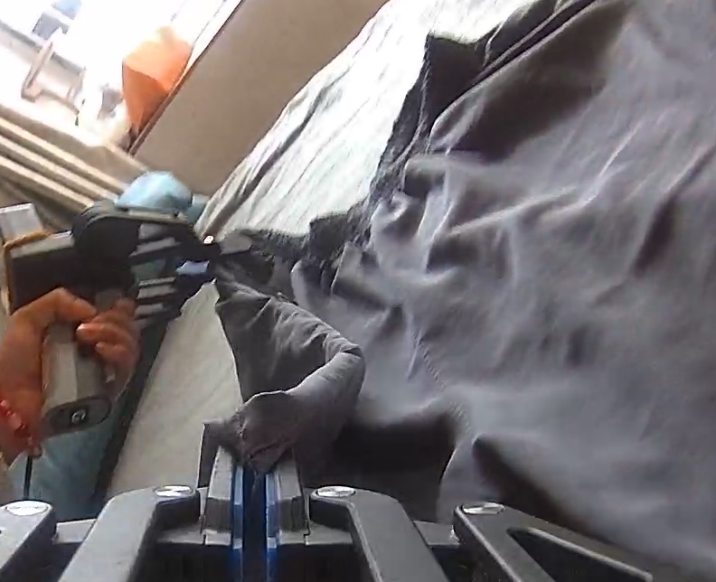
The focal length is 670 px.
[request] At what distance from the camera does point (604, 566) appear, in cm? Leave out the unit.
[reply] 7.5
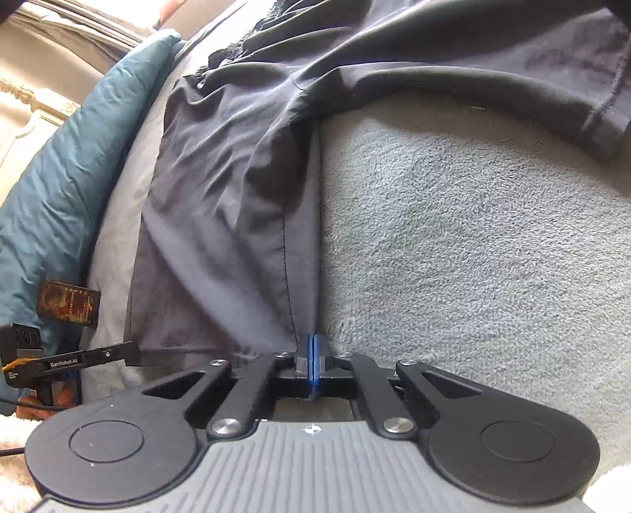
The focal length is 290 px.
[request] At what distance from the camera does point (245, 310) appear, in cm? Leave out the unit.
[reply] 18.3
